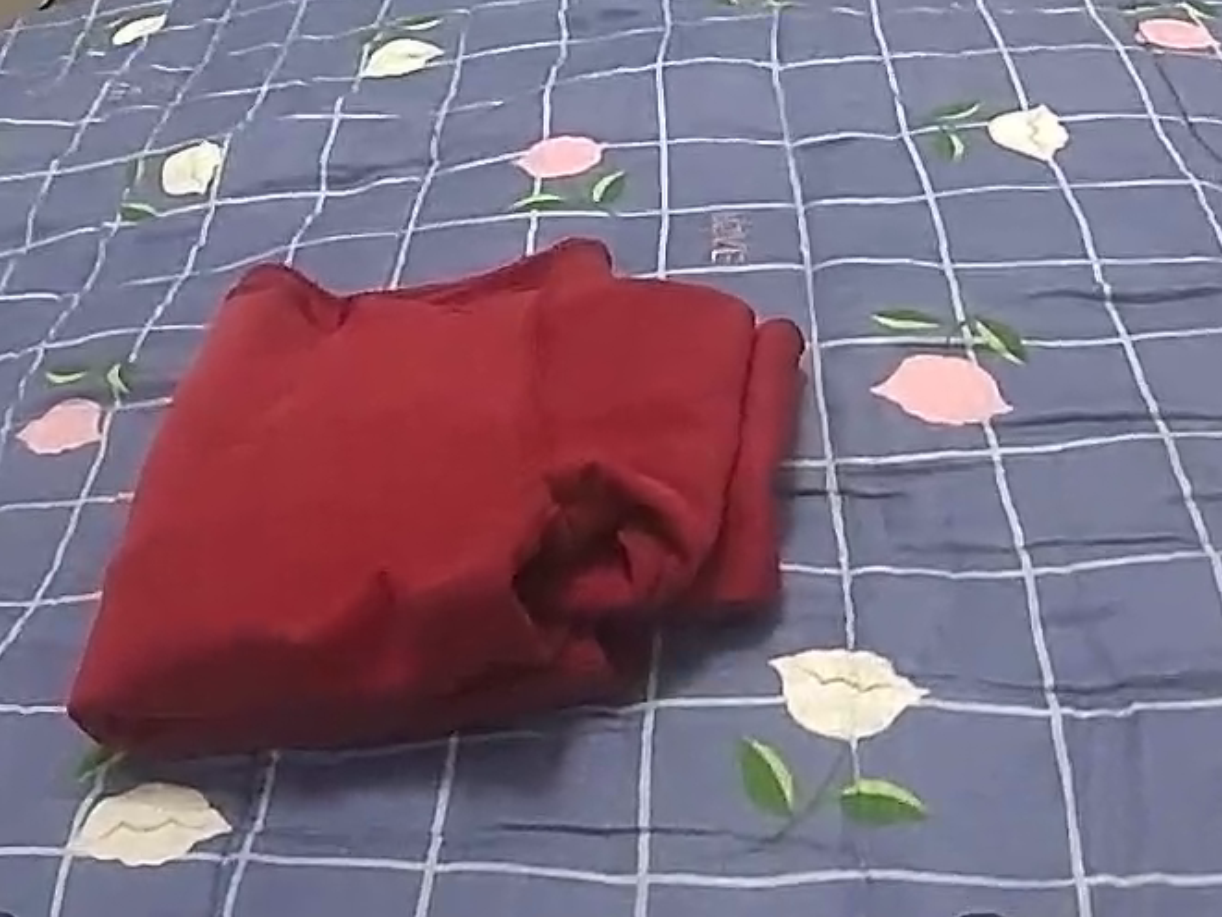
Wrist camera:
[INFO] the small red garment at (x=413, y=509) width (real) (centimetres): 24.0
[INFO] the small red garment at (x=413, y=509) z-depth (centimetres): 47.1
